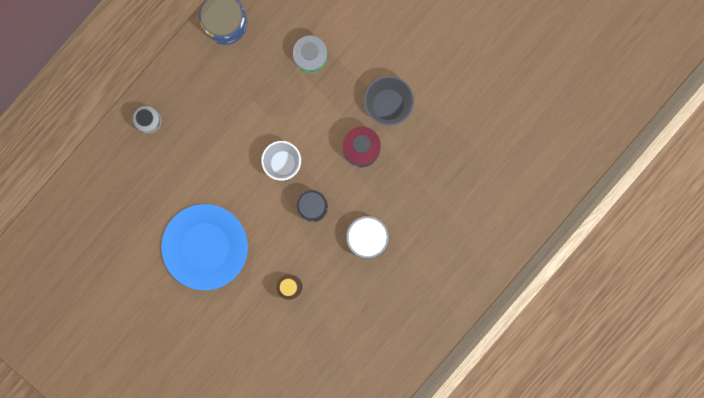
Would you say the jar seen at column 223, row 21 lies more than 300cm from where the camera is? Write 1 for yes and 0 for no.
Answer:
1
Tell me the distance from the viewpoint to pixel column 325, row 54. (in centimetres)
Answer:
Pixel column 325, row 54 sits about 430cm away.
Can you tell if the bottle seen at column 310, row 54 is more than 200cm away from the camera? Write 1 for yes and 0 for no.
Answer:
1
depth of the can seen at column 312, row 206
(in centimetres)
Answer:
The can seen at column 312, row 206 sits about 424cm away.
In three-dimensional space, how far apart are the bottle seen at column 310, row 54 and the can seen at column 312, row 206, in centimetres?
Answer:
About 27cm apart.
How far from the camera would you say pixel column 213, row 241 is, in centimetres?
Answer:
About 437cm from the camera.
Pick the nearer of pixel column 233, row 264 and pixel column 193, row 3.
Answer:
Pixel column 233, row 264, by the look of it.
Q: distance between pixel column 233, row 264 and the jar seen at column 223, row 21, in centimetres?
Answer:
Somewhere around 44cm.
